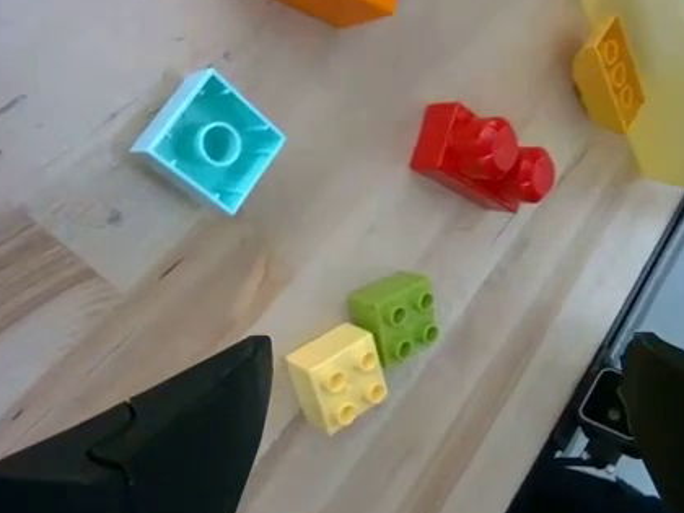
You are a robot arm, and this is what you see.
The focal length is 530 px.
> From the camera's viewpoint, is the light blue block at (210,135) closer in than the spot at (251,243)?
yes
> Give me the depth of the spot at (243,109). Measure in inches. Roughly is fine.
7 in
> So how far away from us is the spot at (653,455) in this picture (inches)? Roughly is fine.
3 in
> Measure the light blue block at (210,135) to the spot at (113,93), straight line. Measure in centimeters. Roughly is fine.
3 cm
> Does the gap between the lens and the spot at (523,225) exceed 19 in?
no
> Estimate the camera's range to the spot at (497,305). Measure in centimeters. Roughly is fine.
29 cm
